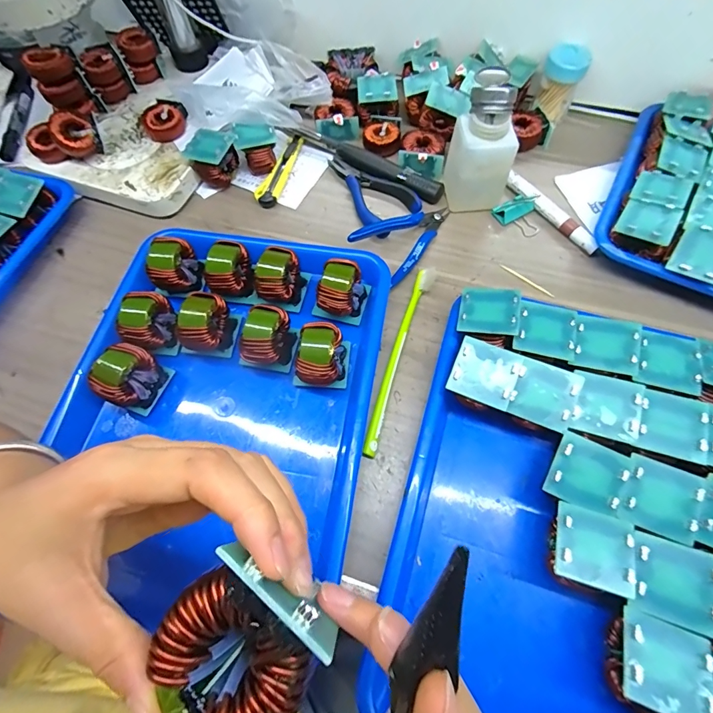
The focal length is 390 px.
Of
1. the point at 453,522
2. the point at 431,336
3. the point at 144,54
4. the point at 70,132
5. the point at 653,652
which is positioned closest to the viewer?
the point at 653,652

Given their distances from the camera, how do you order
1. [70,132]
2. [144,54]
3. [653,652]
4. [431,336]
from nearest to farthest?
[653,652] < [431,336] < [70,132] < [144,54]

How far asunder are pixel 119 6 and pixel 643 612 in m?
0.862

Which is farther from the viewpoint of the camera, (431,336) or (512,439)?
(431,336)

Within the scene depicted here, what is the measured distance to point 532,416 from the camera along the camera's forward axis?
0.953 ft

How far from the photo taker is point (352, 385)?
34.3 cm

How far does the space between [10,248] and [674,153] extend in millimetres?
675

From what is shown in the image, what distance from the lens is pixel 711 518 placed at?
0.255 metres

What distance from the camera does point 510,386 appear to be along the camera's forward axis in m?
0.295

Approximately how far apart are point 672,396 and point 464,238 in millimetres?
240

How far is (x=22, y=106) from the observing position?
51.0 cm

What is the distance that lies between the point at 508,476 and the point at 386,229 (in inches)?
10.14

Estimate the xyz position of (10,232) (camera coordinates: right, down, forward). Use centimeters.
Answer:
(-34.2, -12.3, 38.7)

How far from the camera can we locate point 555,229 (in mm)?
413

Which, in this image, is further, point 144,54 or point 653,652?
point 144,54

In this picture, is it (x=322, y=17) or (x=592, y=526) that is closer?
(x=592, y=526)

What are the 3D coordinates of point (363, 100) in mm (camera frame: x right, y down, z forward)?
(8, -302, 456)

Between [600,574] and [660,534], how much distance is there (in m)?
0.050

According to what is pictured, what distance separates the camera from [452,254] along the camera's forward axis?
1.351 feet

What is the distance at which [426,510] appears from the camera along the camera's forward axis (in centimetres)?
29.6

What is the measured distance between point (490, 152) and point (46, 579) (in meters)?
0.422

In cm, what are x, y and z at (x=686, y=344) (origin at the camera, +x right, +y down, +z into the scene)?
(25.8, -1.0, 30.4)

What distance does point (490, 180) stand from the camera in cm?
39.5
